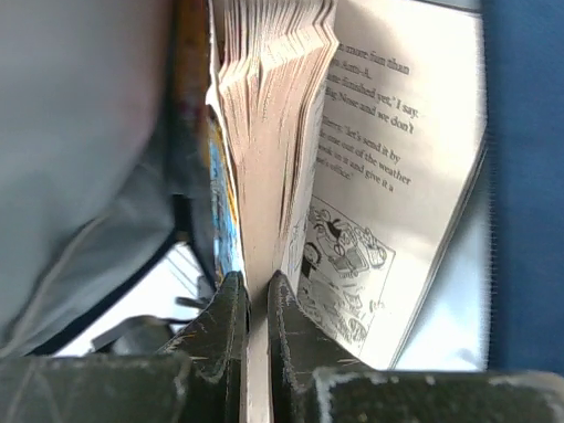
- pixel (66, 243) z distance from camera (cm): 26.1
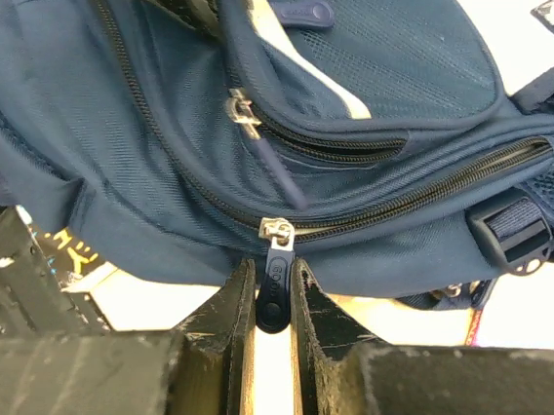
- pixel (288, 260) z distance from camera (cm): 13.4
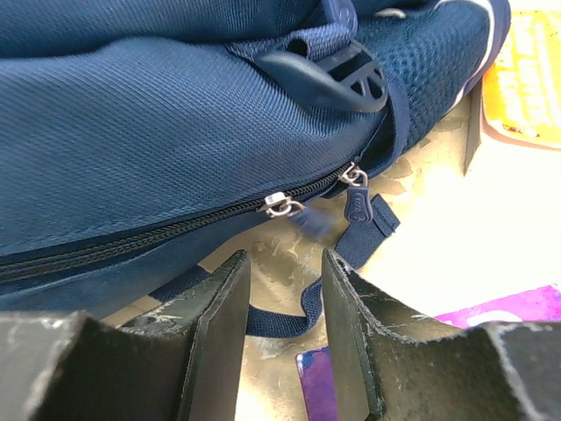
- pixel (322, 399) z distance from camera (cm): 17.1
